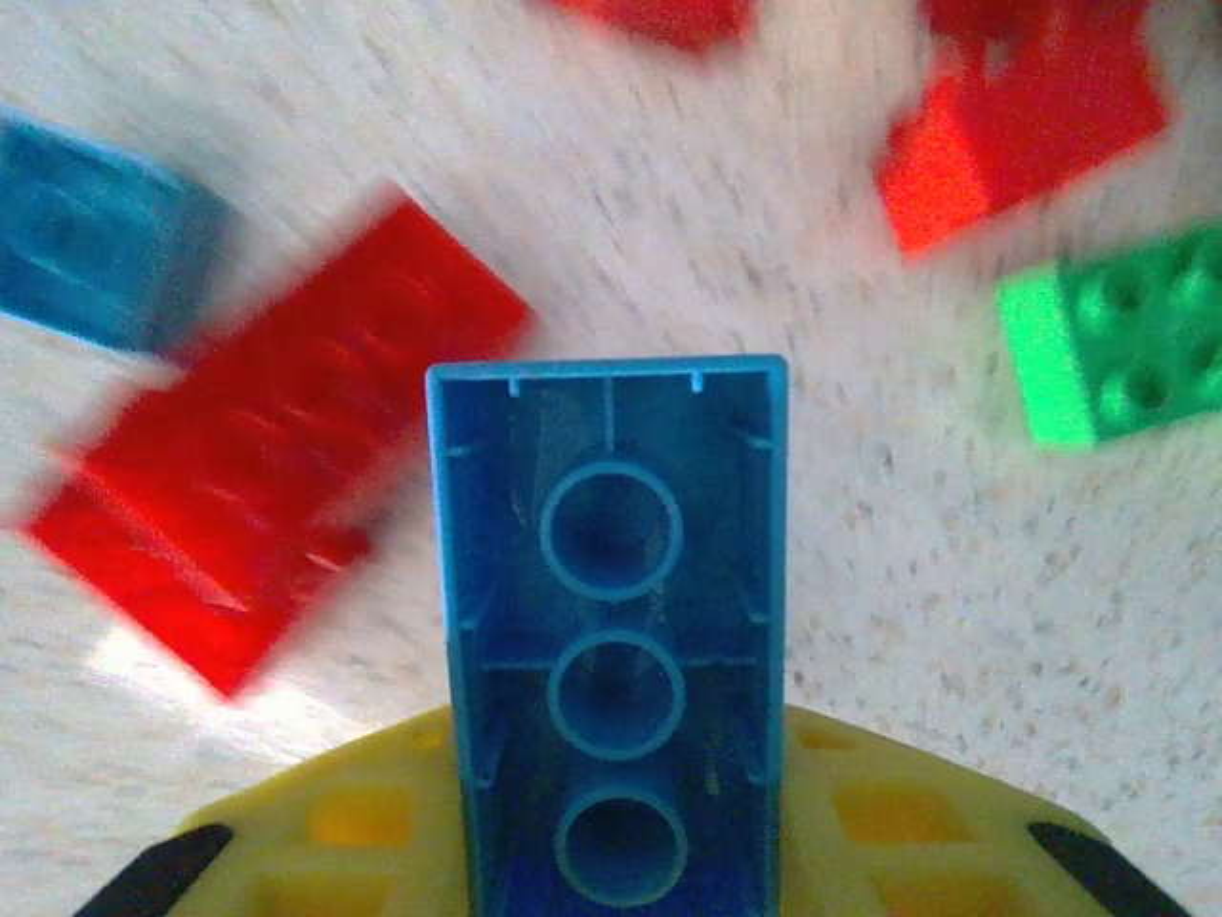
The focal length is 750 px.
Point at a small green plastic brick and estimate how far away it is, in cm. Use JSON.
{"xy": [1114, 335], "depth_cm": 12.2}
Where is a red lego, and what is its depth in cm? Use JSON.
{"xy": [235, 486], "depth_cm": 10.5}
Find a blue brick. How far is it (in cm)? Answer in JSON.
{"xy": [613, 491], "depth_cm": 7.5}
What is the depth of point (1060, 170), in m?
0.11
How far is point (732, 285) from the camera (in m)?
0.14
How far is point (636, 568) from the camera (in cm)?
7.2
